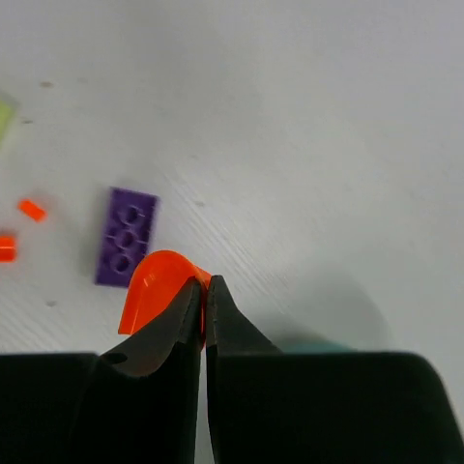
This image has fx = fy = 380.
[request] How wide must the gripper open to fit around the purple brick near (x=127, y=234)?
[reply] About 2.9 cm, judging by the image.
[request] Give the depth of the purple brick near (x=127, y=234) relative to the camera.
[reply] Approximately 24.9 cm.
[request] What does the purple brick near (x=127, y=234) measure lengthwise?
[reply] Estimated 6.2 cm.
